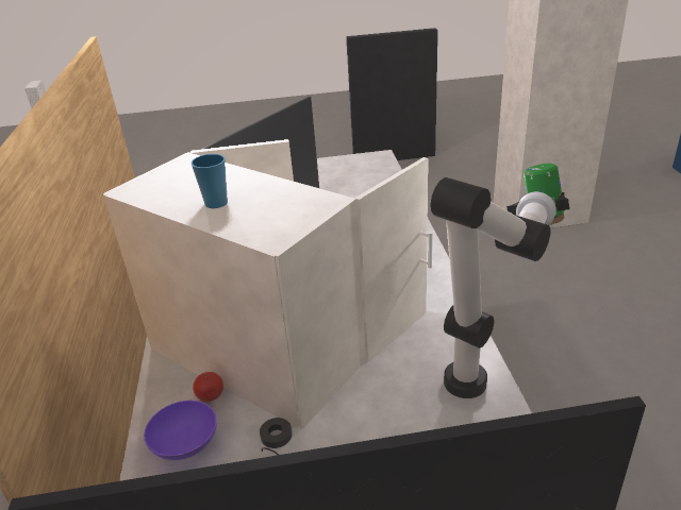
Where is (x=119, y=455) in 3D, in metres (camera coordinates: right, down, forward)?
(-0.678, 0.617, 1.910)

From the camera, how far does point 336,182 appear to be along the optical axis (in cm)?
245.2

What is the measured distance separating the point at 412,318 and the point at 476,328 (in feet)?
1.164

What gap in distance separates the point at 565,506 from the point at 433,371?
523mm

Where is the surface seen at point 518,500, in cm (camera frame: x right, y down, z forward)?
(29.8, 41.2, 102.5)

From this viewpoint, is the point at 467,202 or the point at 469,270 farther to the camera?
the point at 469,270

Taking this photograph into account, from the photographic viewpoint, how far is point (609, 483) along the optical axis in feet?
3.401

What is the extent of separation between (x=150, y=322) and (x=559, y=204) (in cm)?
104.4

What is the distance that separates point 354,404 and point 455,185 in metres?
0.606

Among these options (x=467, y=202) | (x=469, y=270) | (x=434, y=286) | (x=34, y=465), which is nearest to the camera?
(x=467, y=202)

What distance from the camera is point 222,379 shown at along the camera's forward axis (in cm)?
151.3

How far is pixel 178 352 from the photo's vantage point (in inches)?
62.34

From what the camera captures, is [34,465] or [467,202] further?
[34,465]

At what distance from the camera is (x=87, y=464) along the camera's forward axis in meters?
1.636

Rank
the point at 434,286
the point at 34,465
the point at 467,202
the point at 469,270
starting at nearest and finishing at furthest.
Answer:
the point at 467,202, the point at 469,270, the point at 34,465, the point at 434,286

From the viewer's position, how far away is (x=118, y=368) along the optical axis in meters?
2.019

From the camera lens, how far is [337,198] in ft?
4.366

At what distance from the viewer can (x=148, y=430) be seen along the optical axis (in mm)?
1384

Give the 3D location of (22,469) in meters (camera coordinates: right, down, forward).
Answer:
(-0.649, 0.438, 1.275)

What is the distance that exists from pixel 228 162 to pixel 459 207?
0.728m

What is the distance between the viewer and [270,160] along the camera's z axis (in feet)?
5.366

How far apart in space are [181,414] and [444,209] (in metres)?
0.783
